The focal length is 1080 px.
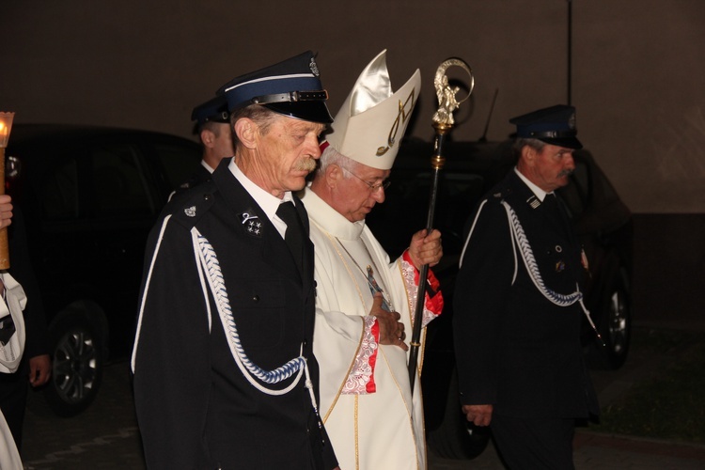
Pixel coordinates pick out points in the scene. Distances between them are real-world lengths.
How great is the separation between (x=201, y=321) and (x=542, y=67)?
992cm

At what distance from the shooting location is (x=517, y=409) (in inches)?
180

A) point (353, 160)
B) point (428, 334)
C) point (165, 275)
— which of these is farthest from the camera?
point (428, 334)

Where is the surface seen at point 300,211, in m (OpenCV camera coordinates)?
(-0.15, -0.07, 3.11)

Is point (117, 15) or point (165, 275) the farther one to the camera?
point (117, 15)

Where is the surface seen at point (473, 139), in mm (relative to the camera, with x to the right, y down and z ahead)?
(1384, -1093, 12344)

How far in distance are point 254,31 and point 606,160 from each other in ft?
15.5

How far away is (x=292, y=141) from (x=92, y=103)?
1237 cm

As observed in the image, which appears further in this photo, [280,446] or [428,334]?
[428,334]

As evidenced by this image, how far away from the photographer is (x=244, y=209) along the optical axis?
9.20 ft

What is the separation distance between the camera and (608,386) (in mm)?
8438

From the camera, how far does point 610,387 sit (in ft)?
27.6

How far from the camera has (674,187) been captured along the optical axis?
11.7m

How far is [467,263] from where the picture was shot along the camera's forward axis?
4637 millimetres

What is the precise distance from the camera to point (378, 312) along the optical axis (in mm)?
3520

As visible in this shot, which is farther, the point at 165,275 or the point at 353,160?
the point at 353,160

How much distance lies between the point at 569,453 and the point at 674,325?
6743mm

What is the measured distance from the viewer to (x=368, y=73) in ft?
12.3

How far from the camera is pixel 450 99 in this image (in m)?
3.95

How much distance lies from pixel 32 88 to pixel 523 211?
1182 cm

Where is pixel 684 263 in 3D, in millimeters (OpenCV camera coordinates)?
(3590, 310, 11641)

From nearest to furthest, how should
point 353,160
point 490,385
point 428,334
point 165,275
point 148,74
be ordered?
point 165,275 < point 353,160 < point 490,385 < point 428,334 < point 148,74

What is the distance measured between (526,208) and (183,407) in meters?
2.50
